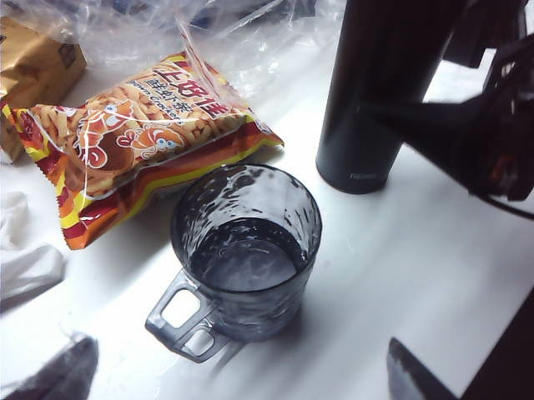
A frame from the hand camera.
Along the approach direction, how far must the gripper still advance to reach the snack bag @ x=143, y=142 (centimeters)? Round it. Leave out the unit.
18
The cup @ x=246, y=251 — how far ahead of the fingertips along the approach axis (centimeters)? Round it. Leave out the unit.
16
Looking at the image, how far left or right of the fingertips is the snack bag @ x=143, y=142 (centimeters)? Round it. Leave out the unit. Use signs: + is right.
-8
